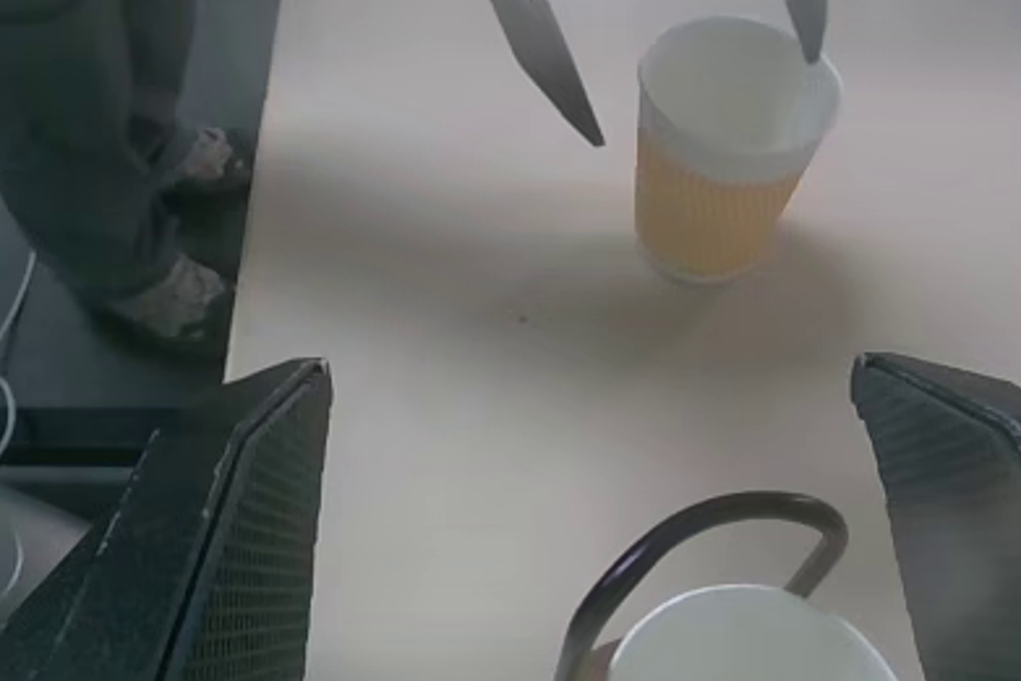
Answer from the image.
<question>Can I get the width of the paper cup at (732, 105), in inches? Just the number.</question>
<answer>2.5</answer>
<question>Along whichever side is longest, how long is the paper cup at (732, 105), in inches? Just the number.</question>
<answer>3.9</answer>
